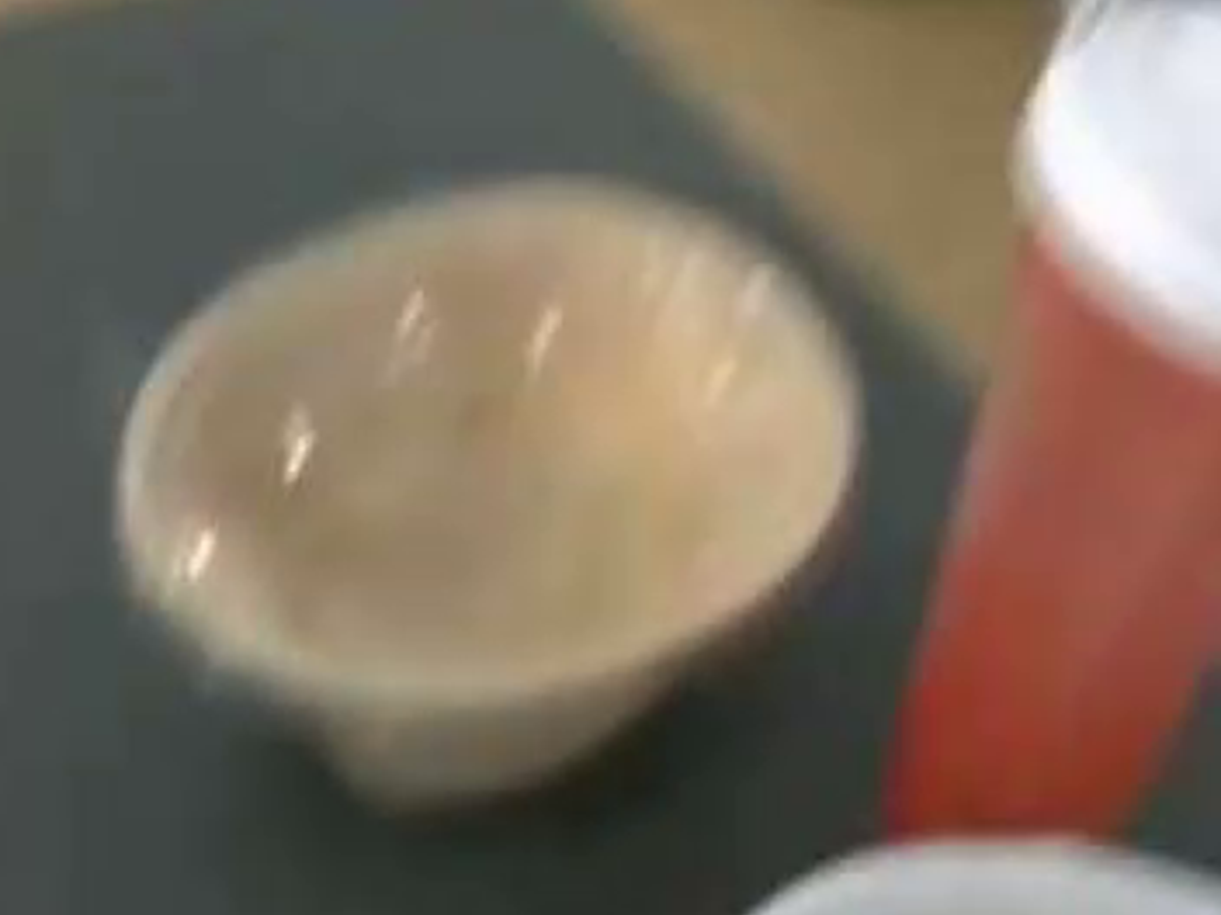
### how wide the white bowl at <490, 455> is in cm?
15.1

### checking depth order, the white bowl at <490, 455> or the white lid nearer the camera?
white lid

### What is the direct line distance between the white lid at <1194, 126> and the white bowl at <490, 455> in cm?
22.2

